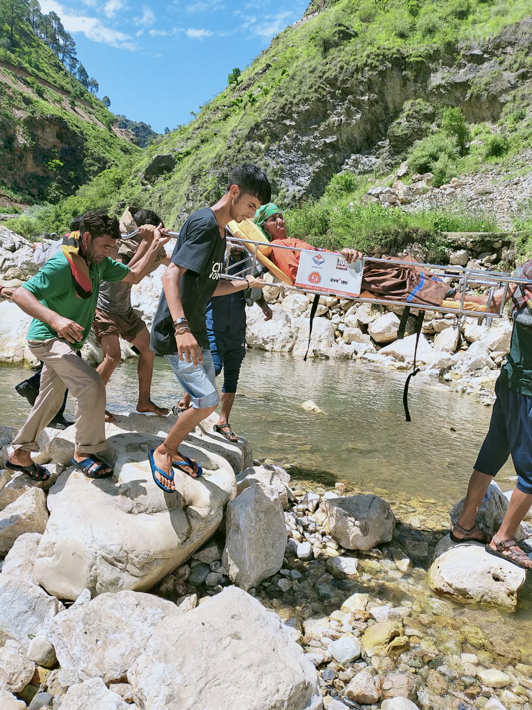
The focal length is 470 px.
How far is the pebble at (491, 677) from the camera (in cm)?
234.4
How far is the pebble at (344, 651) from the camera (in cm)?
243.6
